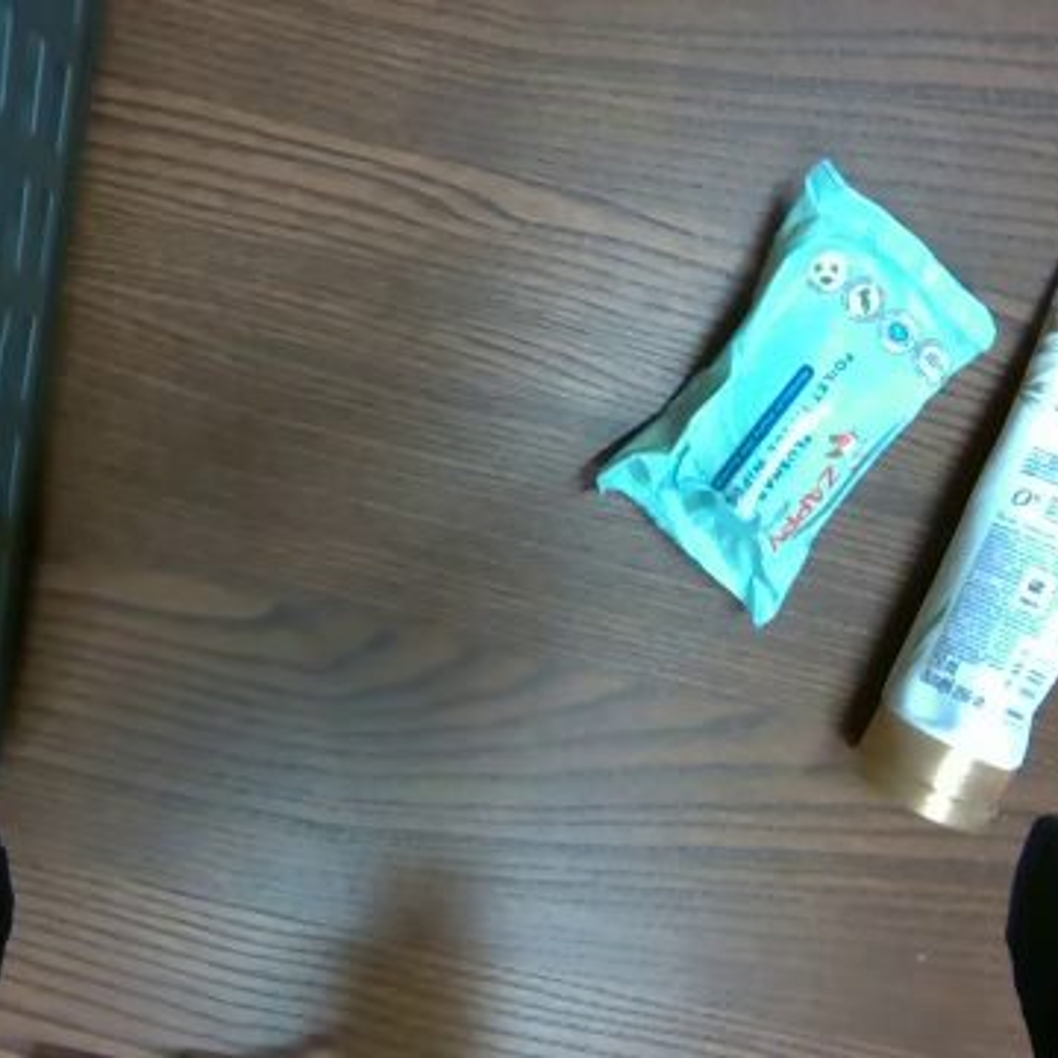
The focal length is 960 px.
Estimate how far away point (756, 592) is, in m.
0.33
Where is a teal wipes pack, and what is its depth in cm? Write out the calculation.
Position in the image: (865, 324)
Edges: (676, 540), (915, 239)
Size in the image = sqrt((915 - 676)^2 + (540 - 239)^2) = 384 px
Physical size ≈ 12.4 cm
Distance = focal length * physical size / size in the image = 960 * 12.4 / 384 = 31.0 cm
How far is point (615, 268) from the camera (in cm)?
33.1
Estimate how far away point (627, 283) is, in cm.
33.2
